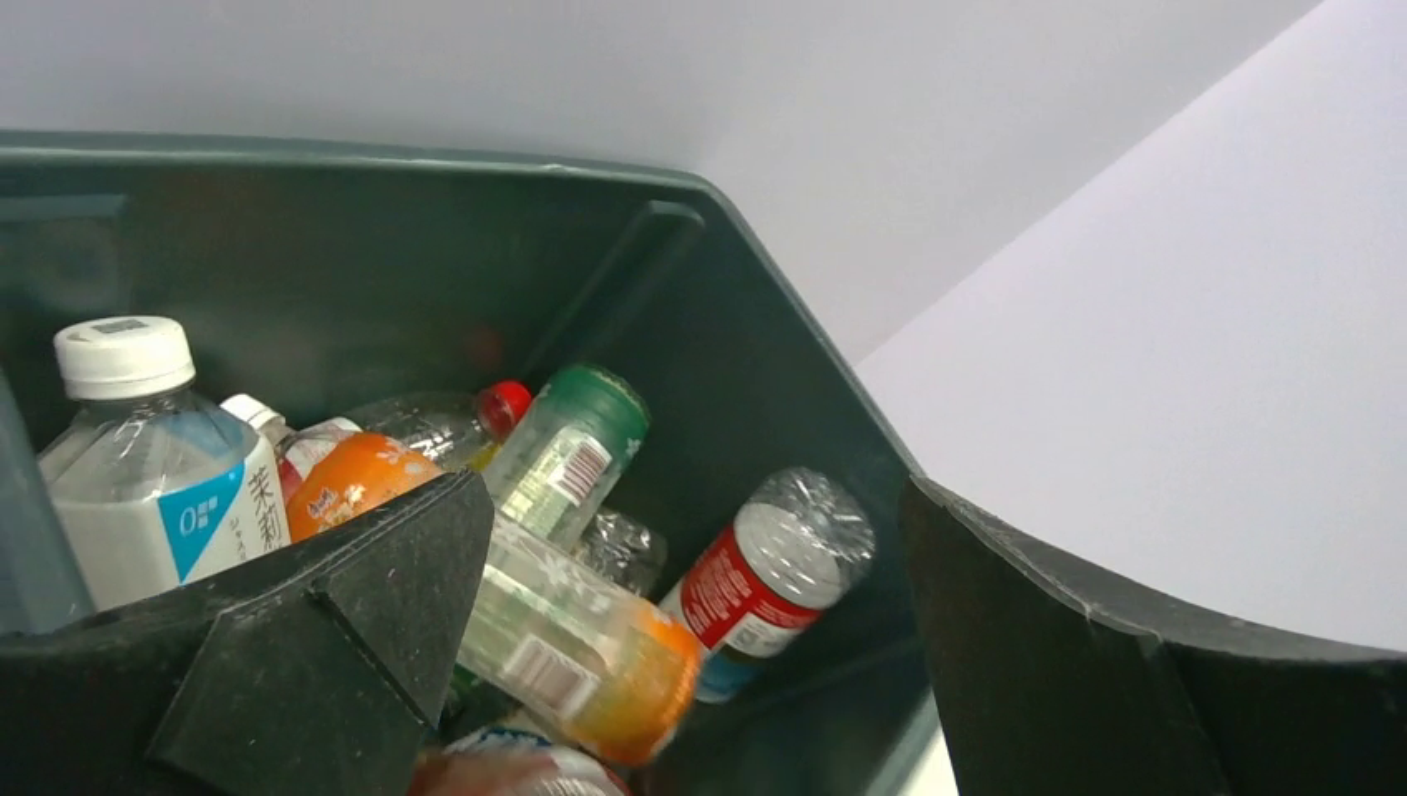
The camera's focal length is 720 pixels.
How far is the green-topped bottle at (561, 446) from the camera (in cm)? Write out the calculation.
Physical size ≈ 5.8 cm
Edges: (523, 421), (614, 482)
Size in pixels = √((614 − 523)² + (482 − 421)²) = 110 px
Distance from the camera = focal length × physical size ÷ size in pixels = 720 × 5.8 ÷ 110 = 38.0 cm
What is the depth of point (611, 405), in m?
0.389
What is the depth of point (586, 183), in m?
0.326
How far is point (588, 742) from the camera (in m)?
0.293
